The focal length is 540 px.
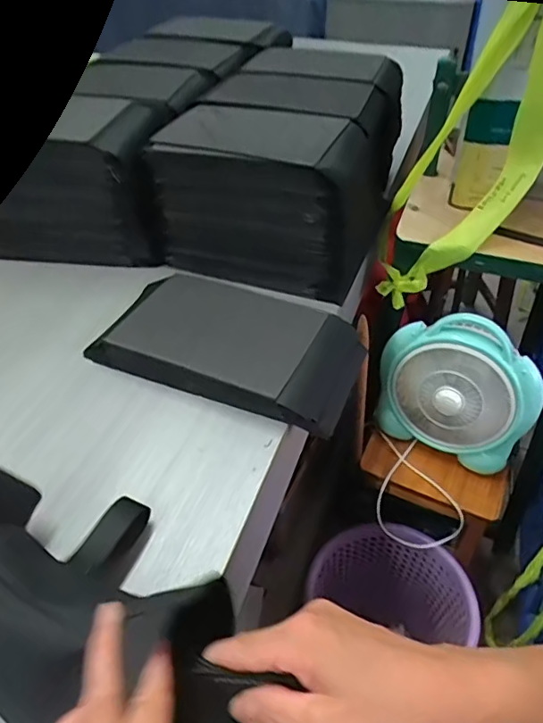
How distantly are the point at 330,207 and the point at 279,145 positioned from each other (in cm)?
10.6

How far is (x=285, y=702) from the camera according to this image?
11.64 inches

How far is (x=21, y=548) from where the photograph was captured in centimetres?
38.6

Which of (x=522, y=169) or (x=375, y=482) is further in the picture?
(x=375, y=482)

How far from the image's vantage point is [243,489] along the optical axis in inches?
20.01

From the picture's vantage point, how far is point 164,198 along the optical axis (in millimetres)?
690

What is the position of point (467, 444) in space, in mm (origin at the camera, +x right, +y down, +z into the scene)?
(310, 132, 847)

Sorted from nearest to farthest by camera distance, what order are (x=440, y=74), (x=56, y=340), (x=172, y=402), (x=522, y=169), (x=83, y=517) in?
(x=83, y=517)
(x=172, y=402)
(x=56, y=340)
(x=522, y=169)
(x=440, y=74)

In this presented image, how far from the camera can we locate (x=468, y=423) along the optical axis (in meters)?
0.82

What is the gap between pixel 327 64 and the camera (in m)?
0.90

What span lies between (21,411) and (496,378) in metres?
0.63

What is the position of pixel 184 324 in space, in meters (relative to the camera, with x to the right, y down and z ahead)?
(-0.103, -0.044, 0.635)

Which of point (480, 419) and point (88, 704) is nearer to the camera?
point (88, 704)

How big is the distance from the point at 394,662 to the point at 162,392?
1.248 ft

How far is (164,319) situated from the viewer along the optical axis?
64.2 cm

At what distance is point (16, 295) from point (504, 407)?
0.71m

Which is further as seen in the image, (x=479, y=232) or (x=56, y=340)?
(x=479, y=232)

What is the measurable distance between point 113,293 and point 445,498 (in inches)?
22.87

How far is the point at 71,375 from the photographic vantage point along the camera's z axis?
2.051ft

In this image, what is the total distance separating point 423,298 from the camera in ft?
5.35

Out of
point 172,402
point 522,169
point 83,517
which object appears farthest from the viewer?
point 522,169

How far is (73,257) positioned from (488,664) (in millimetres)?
695

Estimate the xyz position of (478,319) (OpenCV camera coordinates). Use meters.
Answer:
(0.295, -0.059, 0.765)
